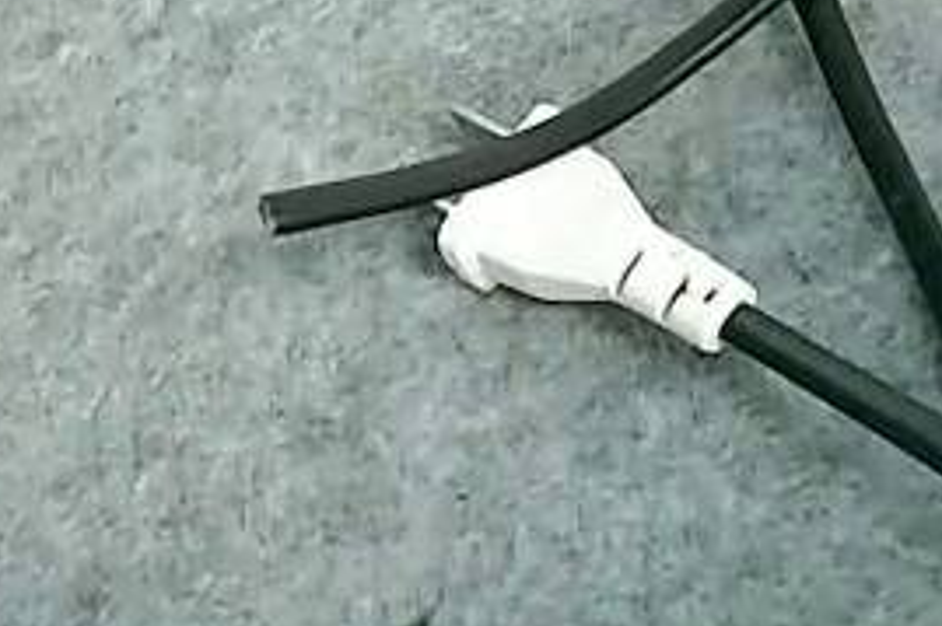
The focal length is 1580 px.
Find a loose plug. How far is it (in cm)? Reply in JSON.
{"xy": [579, 239], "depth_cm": 19.3}
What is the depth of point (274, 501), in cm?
20.2
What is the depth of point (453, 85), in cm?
22.1
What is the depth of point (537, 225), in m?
0.196
